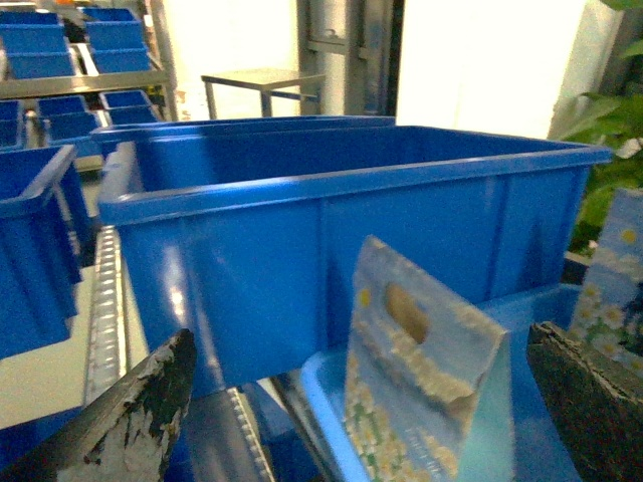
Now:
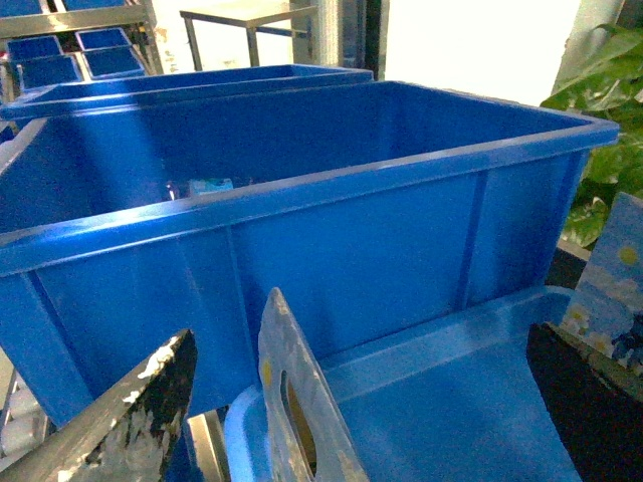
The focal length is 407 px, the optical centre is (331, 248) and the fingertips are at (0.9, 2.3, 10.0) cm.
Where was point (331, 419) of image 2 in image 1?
[441, 291]
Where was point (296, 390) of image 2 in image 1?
[403, 285]
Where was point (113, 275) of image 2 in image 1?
[239, 227]
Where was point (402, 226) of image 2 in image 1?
[447, 216]
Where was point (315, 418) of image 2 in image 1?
[426, 295]
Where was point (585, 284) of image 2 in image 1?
[596, 265]
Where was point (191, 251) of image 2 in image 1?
[294, 216]
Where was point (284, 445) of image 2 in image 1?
[386, 341]
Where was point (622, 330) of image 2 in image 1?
[628, 298]
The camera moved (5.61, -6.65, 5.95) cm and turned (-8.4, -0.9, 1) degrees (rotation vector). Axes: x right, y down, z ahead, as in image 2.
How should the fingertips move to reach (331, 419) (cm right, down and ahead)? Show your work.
Same point in image 1: (441, 291)
Lens distortion: small
Corrected for the turn = (441, 291) rotated by (8.4, 0.9, -1) degrees = (448, 229)
Parallax in y = 229 − 419 = -190 px
Pixels from centre = 229 − 248 = -19 px
Depth = (focal length × move down − pixels from centre × move ahead) / parallax = (407 × (-6.65) − (-19) × 5.95) / (-190) = (-2706.55 − (-113.05)) / (-190) = -2593.5 / (-190) = 13.7 cm
Right of the camera = (x − centre x) × depth / focal length = (331 − 331) × 13.7 / 407 = 0.0 cm
Down from the camera = (y − centre y) × depth / focal length = (419 − 248) × 13.7 / 407 = 5.8 cm
Offset = (right, down, depth) − fingertips = (0.0, 5.8, 13.7) − (0.9, 2.3, 10.0) = (-0.9, 3.5, 3.7) cm
Is that point where the fingertips would close? no
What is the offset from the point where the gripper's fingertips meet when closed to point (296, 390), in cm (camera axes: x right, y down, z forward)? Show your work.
Same point in image 1: (403, 285)
Lens distortion: small
Corrected for the turn = (403, 285) rotated by (8.4, 0.9, -1) degrees = (410, 224)
Parallax in y = 224 − 390 = -166 px
Pixels from centre = 224 − 248 = -24 px
Depth = (focal length × move down − pixels from centre × move ahead) / parallax = (407 × (-6.65) − (-24) × 5.95) / (-166) = (-2706.55 − (-142.8)) / (-166) = -2563.75 / (-166) = 15.4 cm
Right of the camera = (x − centre x) × depth / focal length = (296 − 331) × 15.4 / 407 = -1.3 cm
Down from the camera = (y − centre y) × depth / focal length = (390 − 248) × 15.4 / 407 = 5.4 cm
Offset = (right, down, depth) − fingertips = (-1.3, 5.4, 15.4) − (0.9, 2.3, 10.0) = (-2.2, 3.1, 5.4) cm
Is that point where the fingertips would close? no
